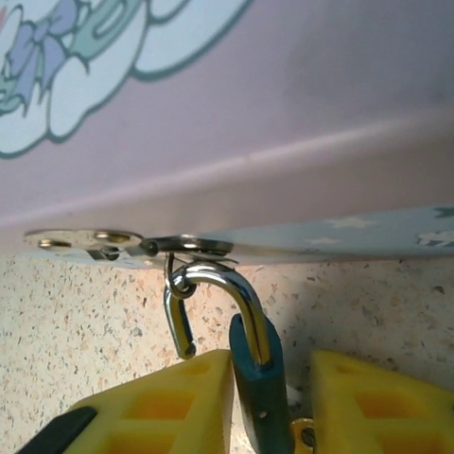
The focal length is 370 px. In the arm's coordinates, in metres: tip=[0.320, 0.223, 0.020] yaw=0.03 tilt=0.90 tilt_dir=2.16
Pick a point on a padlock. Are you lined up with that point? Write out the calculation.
Padlock: at (260, 392)
Going straight down, the gripper lands at: (271, 368)
Error right in the image ≈ 0.004 m
Error up in the image ≈ -0.004 m
Image right, in the arm's axes = (cos(yaw), sin(yaw)) = (cos(0.03), sin(0.03)) = (1.000, 0.030)
Image up, in the arm's axes = (-sin(yaw), cos(yaw)) = (-0.030, 1.000)
Move = error right × image right + error up × image up = 0.004 × (1.000, 0.030) + (-0.004) × (-0.030, 1.000) = (0.004, -0.004) m
Target = tip + move = (0.320, 0.223) + (0.004, -0.004) = (0.324, 0.219) m
Length of the move = √(0.004² + (-0.004)²) = 0.006 m
Lined up (within 0.02 m)? 0.006 < 0.02, so yes
